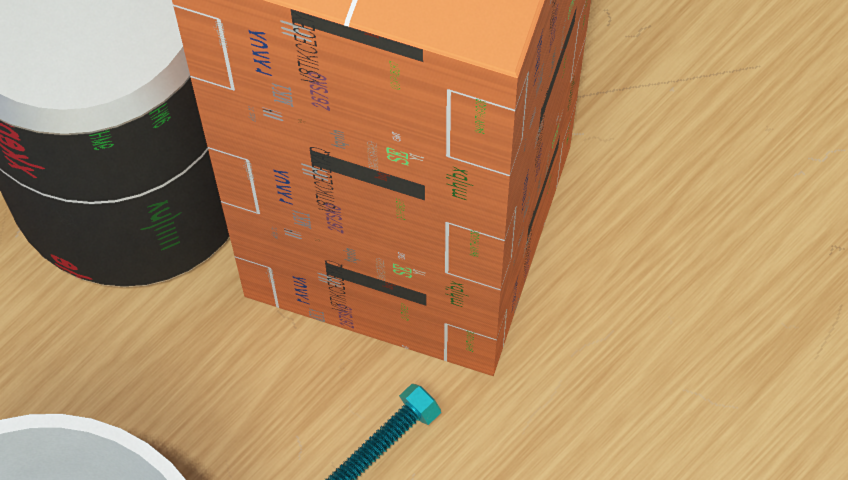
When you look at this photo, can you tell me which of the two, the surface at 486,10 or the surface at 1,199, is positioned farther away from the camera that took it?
The surface at 1,199.
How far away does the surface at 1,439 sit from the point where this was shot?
22.2 in.
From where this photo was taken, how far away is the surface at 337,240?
23.5 in.
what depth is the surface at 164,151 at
23.1 in.
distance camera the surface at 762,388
26.1 in.
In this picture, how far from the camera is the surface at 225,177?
22.8 in.
